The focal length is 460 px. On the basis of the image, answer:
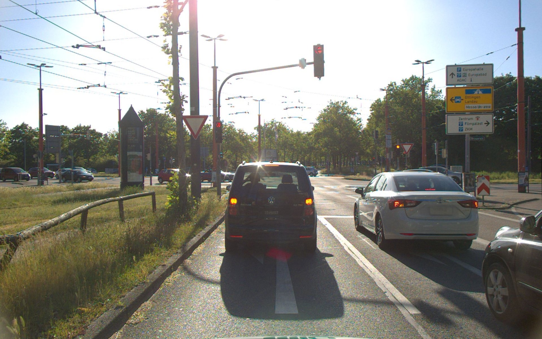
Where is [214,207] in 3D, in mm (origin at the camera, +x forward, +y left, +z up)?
(14060, 1895, -1190)

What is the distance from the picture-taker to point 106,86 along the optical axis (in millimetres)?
21881

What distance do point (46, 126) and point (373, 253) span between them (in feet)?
173

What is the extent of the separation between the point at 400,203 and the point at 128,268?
4.89 metres

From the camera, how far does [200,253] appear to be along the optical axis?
27.1 ft

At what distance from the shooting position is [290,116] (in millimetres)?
36857

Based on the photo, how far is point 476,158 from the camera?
69.9m

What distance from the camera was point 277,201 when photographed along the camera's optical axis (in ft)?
26.3

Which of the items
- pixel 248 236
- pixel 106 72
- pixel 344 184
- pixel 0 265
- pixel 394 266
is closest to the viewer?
pixel 0 265

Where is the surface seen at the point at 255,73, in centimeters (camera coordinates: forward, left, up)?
(1755, 78, 344)

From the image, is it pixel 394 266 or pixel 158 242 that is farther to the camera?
pixel 158 242

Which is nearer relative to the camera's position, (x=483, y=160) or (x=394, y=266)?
(x=394, y=266)

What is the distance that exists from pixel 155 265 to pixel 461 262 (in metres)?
5.04

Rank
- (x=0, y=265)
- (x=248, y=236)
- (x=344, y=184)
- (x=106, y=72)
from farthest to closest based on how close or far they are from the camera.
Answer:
(x=344, y=184) → (x=106, y=72) → (x=248, y=236) → (x=0, y=265)

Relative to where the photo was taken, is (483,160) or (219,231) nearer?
(219,231)

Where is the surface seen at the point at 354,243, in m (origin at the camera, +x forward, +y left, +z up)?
(9.37, -1.62, -1.50)

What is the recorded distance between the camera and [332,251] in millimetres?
8492

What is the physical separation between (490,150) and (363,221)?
6223 cm

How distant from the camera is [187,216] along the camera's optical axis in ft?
39.2

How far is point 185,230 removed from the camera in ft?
32.5

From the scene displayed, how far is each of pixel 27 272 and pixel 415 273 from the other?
5.19 metres

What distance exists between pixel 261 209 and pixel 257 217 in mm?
163

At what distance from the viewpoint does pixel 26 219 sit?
13.1m
